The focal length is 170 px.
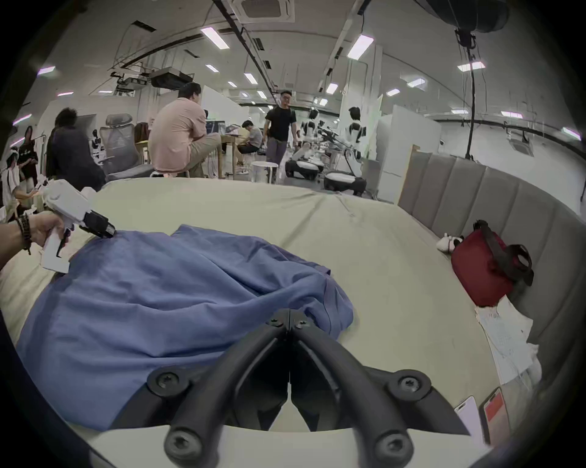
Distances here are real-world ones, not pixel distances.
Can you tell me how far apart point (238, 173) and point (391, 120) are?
2.967 m

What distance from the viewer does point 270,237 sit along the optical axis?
396 mm

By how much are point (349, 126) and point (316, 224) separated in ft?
8.400

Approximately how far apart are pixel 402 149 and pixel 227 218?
3.021m

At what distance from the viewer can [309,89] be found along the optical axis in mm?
5248

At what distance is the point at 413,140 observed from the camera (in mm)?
2153

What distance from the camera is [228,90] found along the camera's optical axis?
17.057 feet

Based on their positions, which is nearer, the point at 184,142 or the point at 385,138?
the point at 184,142

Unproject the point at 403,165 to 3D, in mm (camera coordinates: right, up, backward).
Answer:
(1849, 1159, -2393)

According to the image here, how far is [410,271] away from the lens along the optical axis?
1.125 feet

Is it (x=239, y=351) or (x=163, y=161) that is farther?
(x=163, y=161)

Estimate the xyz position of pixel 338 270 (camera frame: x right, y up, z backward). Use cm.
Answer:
(8.6, -7.0, -32.0)

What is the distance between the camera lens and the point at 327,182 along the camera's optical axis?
271.0 centimetres

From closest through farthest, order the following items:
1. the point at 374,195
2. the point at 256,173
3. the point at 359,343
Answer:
1. the point at 359,343
2. the point at 256,173
3. the point at 374,195

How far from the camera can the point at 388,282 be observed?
0.304 m

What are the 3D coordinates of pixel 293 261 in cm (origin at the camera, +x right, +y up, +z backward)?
(0.1, -4.9, -31.1)

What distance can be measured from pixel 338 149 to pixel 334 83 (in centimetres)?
397.8

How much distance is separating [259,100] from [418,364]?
8.090 m

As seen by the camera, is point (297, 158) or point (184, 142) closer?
point (184, 142)

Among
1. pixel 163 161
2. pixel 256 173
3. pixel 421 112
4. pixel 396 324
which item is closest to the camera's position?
pixel 396 324

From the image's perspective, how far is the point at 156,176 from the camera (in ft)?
3.539

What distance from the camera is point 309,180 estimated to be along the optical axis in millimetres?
3495

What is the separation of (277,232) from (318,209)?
24.3 centimetres
